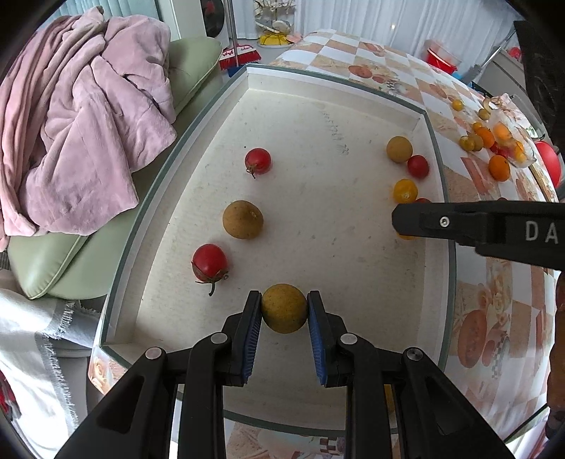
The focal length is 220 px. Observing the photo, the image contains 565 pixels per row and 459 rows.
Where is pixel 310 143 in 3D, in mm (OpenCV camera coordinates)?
(24, -88, 180)

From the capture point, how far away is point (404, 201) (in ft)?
0.501

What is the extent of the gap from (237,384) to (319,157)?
17.1 cm

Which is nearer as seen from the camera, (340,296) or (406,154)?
(340,296)

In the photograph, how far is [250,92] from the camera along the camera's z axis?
0.689 ft

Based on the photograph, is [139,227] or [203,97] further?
[203,97]

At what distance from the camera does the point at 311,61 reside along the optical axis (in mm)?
258

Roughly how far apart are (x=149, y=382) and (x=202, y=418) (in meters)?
0.023

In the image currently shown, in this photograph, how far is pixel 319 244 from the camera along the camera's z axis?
0.148 metres

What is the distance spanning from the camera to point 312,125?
0.620ft

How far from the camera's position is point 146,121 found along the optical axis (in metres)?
0.323

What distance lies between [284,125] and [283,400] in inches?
8.90

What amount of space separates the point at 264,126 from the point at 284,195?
0.082m

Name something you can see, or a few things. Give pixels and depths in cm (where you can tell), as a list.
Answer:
- brown fruit (242, 219): 12.9 cm
- pink blanket (77, 117)
- brown-yellow round fruit (284, 313): 10.6 cm
- white tray (155, 197): 12.6 cm

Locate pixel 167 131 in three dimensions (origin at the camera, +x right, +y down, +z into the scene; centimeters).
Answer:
(-24.2, -22.8, 36.2)

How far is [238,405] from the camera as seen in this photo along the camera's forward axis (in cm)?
10.3

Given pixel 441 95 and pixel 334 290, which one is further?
pixel 441 95

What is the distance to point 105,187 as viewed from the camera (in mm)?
320
